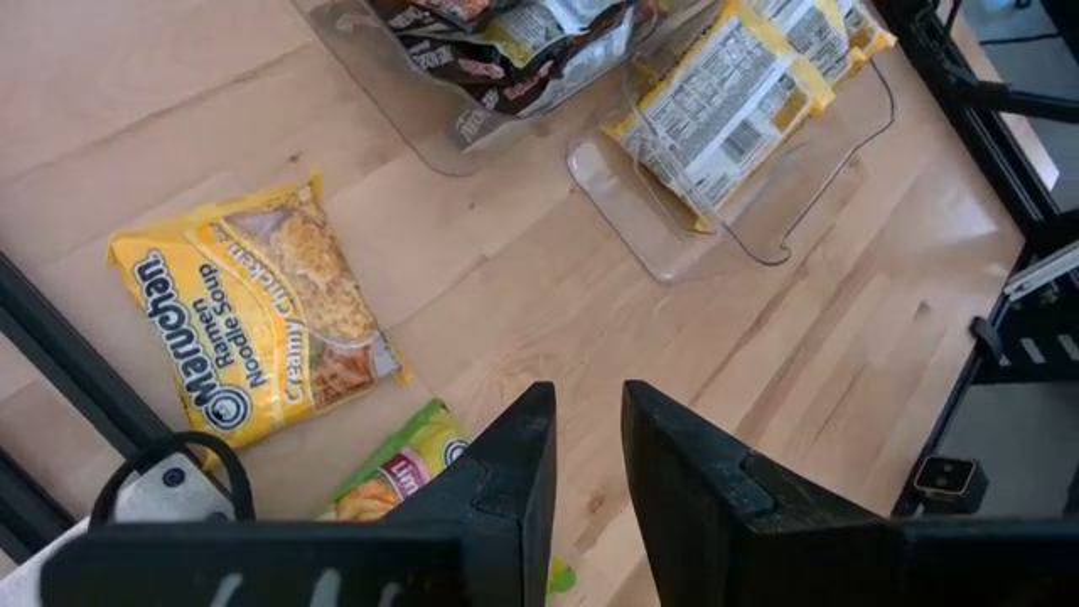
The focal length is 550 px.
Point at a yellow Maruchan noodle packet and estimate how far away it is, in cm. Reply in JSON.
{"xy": [241, 285], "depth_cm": 28.6}
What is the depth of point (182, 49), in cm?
32.6
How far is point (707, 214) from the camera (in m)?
0.445
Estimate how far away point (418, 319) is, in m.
0.356
